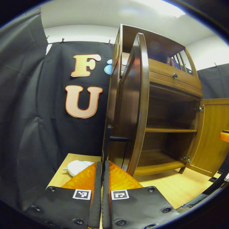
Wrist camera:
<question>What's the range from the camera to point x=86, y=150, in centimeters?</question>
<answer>91.6 centimeters.</answer>
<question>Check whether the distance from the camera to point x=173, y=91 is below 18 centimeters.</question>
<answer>No.</answer>
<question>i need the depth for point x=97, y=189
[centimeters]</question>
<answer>6.3 centimeters.</answer>
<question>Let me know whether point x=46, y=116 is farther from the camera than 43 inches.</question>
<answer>No.</answer>
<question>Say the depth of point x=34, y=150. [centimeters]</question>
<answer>61.2 centimeters.</answer>
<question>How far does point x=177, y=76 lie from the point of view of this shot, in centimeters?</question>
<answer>43.1 centimeters.</answer>
